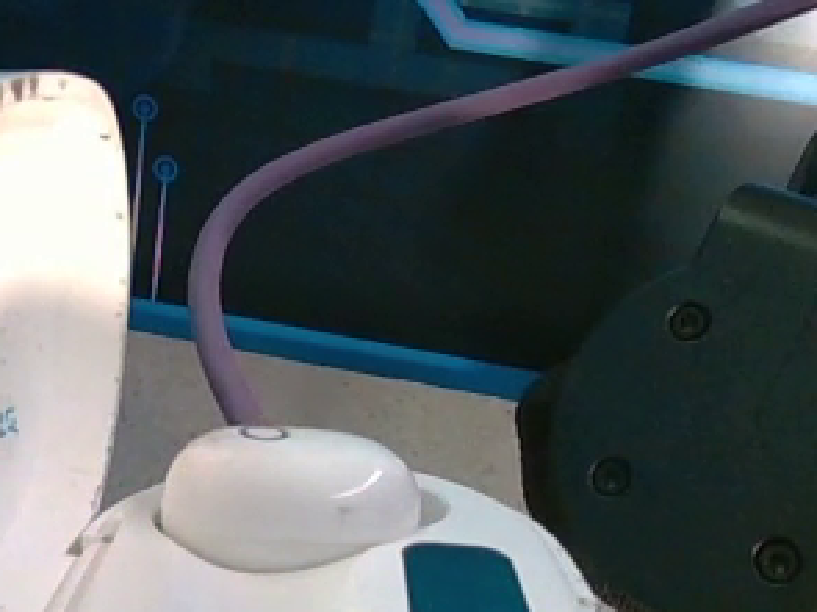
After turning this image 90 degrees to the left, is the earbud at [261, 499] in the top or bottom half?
bottom
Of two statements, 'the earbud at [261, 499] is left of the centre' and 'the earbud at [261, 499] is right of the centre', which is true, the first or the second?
the first
